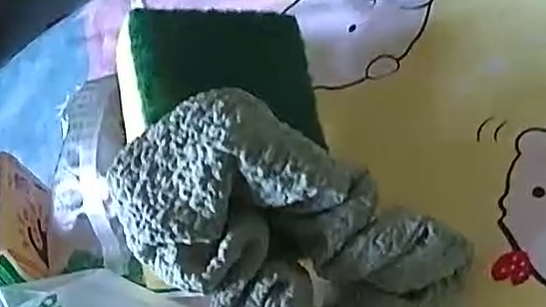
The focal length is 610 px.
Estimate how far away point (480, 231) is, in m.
0.184
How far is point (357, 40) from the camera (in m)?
0.250
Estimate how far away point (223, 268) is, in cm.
15.3
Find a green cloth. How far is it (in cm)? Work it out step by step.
Position in the image: (222, 196)
Opposite edges: (208, 304), (353, 166)
Apparent size = √((353 - 208)² + (304 - 166)²) = 200 px
Physical size ≈ 5.2 cm
Depth = focal length × physical size / apparent size = 610 × 5.2 / 200 = 15.9 cm
